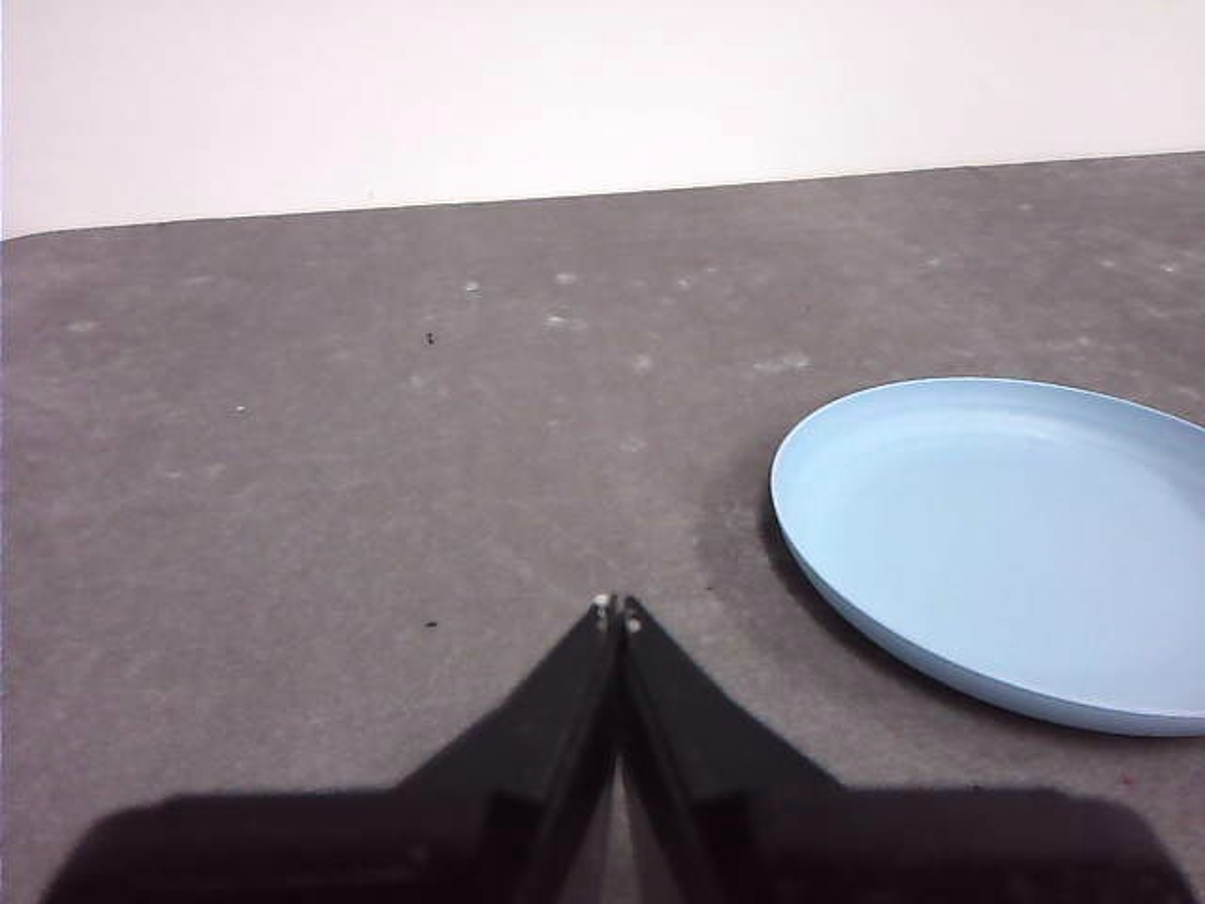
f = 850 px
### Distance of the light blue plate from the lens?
It's 32.7 centimetres away.

